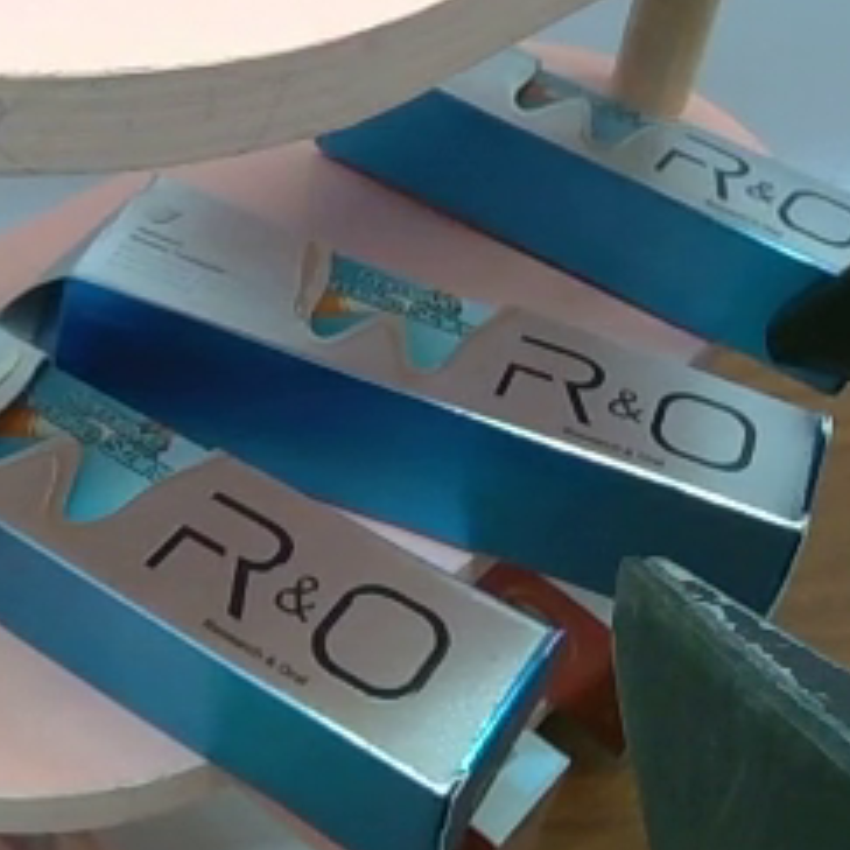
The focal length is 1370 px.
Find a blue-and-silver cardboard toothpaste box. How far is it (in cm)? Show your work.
Pixel: (274, 634)
Opposite edges: (83, 677), (209, 451)
Span in the image = √((209 − 83)² + (677 − 451)²) = 259 px
Actual span ≈ 5.5 cm
Depth = focal length × actual span ÷ span in the image = 1370 × 5.5 ÷ 259 = 29.1 cm
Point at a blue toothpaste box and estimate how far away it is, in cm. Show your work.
Pixel: (680, 222)
Opposite edges: (565, 271), (634, 114)
Span in the image = √((634 − 565)² + (271 − 114)²) = 171 px
Actual span ≈ 5.3 cm
Depth = focal length × actual span ÷ span in the image = 1370 × 5.3 ÷ 171 = 42.5 cm
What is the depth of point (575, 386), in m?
0.33
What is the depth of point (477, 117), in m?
0.41
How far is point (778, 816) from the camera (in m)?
0.10
